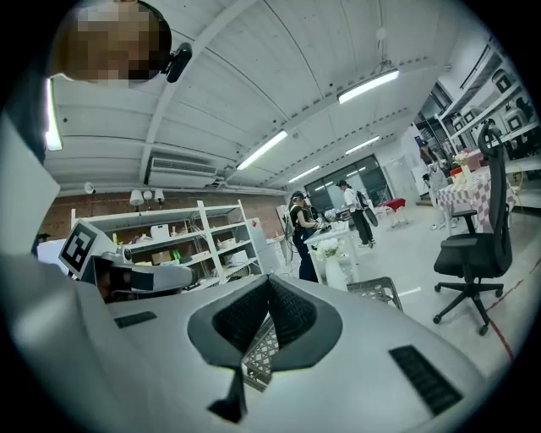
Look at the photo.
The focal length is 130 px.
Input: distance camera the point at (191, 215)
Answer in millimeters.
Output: 2227 mm
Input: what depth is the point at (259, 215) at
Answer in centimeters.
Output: 448.2 cm
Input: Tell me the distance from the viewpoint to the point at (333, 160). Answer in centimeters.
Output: 445.7 cm
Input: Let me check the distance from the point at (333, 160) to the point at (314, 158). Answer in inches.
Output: 51.4 in
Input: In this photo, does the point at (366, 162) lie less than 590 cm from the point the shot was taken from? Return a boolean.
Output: true
